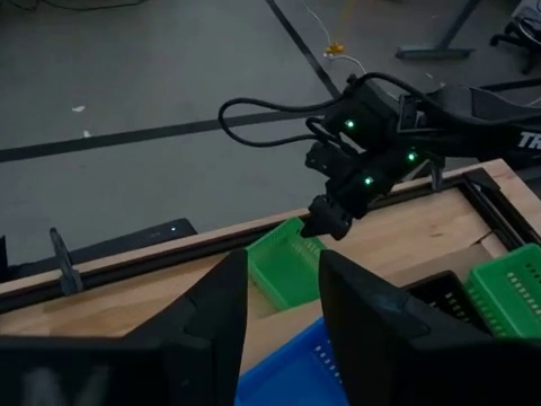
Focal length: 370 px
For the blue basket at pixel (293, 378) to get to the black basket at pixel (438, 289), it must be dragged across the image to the right.
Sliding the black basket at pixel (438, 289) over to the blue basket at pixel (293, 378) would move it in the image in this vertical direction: down.
